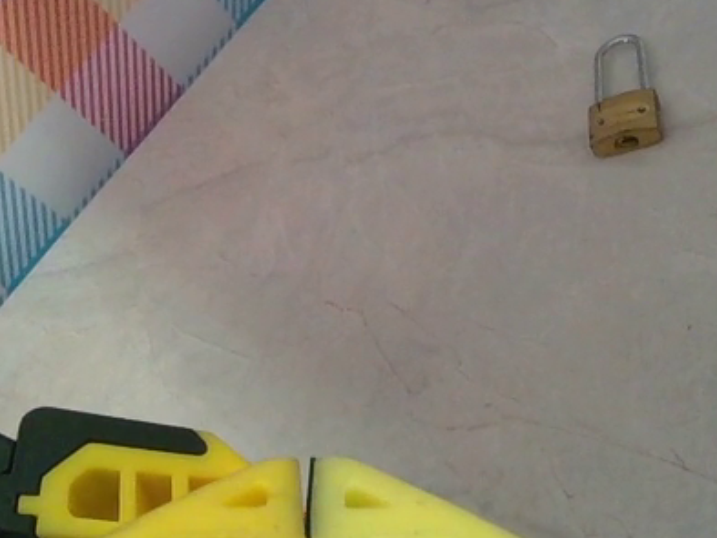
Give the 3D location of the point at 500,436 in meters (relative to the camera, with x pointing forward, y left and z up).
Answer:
(0.293, -0.055, -0.066)

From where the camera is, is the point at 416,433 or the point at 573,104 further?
the point at 573,104

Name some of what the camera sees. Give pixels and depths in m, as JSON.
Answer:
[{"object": "small brass padlock", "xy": [624, 117], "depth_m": 0.330}]

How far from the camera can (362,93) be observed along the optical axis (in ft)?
1.580

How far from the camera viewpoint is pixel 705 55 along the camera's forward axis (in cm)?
34.0

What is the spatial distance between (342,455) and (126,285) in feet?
0.849

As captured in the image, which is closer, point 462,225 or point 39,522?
point 39,522

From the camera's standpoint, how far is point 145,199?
1.886 ft

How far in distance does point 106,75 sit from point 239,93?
0.159m

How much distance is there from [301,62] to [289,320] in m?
0.245

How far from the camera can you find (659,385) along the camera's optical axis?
0.270m

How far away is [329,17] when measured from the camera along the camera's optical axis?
0.571 meters

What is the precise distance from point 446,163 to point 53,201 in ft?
1.409

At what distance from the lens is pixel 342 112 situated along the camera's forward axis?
48.3 centimetres

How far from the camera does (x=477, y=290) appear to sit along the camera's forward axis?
33.8cm

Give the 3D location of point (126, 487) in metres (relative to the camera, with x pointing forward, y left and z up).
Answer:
(0.145, 0.047, -0.045)

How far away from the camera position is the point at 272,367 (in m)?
0.385

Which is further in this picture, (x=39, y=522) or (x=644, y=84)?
(x=644, y=84)
